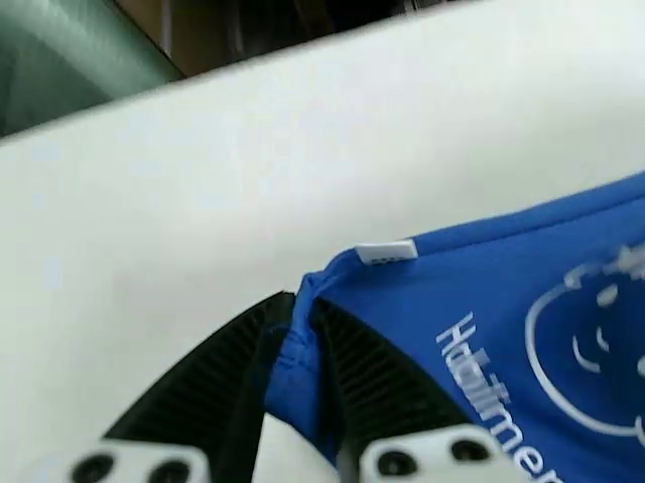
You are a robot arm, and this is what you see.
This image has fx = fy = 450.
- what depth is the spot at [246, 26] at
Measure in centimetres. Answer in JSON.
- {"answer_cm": 162.0}
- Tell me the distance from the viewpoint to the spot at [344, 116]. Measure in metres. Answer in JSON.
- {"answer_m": 0.333}
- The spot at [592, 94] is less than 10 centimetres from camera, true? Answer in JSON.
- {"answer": false}
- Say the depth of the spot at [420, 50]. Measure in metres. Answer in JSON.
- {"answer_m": 0.338}
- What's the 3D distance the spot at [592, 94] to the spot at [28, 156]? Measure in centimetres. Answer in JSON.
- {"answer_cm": 44.4}
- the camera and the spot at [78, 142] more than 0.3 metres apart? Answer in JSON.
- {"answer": true}
